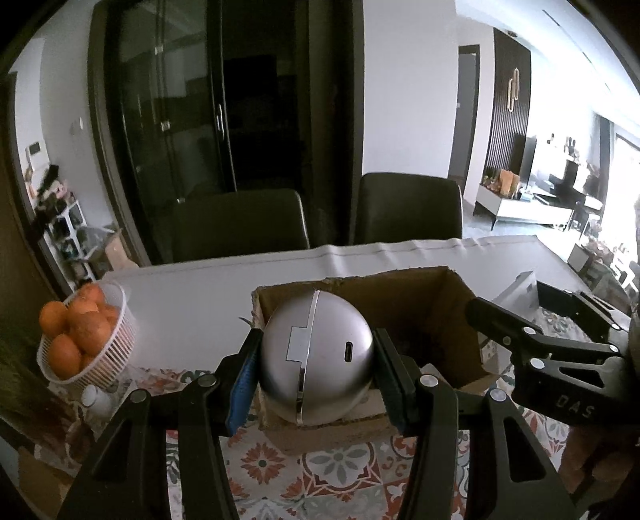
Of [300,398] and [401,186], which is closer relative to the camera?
[300,398]

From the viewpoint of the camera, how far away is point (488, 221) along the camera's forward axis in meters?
2.286

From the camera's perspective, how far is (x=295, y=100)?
3.849ft

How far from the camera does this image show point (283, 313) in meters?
0.107

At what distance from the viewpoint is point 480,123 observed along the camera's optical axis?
6.330ft

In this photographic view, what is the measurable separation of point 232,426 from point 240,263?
507 millimetres

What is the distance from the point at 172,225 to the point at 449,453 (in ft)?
2.291

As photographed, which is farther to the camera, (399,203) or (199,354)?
(399,203)

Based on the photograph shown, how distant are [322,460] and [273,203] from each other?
540mm

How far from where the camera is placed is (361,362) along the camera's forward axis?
9.7cm

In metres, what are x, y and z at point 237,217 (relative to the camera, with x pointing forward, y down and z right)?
(0.582, -0.137, -0.200)

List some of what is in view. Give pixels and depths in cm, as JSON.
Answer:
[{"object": "glossy silver sphere", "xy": [320, 356], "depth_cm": 9.3}]

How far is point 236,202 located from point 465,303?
541mm

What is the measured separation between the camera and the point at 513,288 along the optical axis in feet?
0.416

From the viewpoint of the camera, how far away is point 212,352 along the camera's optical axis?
35.9cm

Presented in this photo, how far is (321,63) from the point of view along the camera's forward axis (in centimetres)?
104.7

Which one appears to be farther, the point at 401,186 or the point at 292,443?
the point at 401,186

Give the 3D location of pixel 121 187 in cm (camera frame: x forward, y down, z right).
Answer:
(113.7, -54.0, -125.6)
